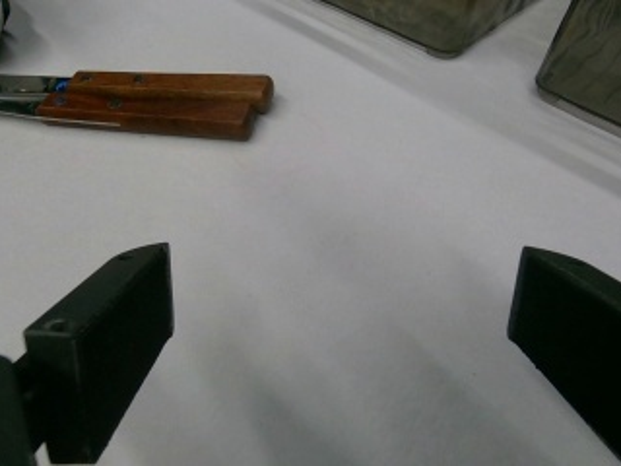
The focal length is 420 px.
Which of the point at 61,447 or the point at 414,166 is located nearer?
the point at 61,447

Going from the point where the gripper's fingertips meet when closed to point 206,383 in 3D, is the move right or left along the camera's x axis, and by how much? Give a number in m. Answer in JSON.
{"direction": "left", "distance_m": 0.035}

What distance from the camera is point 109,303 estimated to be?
66mm

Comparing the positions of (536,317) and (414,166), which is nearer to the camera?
(536,317)

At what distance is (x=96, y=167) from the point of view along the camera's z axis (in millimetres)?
173

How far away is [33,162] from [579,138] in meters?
0.227

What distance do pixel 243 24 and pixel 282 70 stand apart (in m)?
0.052

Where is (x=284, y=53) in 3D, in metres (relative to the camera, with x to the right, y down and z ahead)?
(-0.014, -0.092, 0.215)

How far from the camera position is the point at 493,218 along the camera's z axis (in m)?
0.150

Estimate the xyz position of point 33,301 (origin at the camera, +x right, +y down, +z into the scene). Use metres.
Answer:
(-0.092, 0.023, 0.137)

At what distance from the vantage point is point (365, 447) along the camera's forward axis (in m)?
0.109

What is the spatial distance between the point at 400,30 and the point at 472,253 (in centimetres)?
13.0

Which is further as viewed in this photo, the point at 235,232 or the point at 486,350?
the point at 235,232

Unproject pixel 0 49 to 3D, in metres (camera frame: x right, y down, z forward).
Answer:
(-0.176, -0.104, 0.233)

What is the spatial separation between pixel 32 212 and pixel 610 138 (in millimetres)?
231

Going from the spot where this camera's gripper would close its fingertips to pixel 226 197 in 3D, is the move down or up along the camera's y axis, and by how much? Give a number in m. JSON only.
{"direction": "up", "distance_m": 0.020}

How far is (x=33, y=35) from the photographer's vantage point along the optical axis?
240 mm

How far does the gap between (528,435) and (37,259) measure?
0.164 m

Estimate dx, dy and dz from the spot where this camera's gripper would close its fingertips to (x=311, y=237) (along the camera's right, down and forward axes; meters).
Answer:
(-0.005, -0.005, 0.036)

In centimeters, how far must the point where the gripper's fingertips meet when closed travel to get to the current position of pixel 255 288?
3.6

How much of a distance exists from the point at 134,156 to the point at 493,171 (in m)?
0.145

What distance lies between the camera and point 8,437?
0.142ft

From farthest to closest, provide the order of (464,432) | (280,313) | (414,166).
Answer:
(414,166), (280,313), (464,432)

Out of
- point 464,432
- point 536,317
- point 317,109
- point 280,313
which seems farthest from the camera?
point 317,109

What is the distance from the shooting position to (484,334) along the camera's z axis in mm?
126

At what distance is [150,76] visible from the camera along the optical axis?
190 mm

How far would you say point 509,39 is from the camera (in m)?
0.214
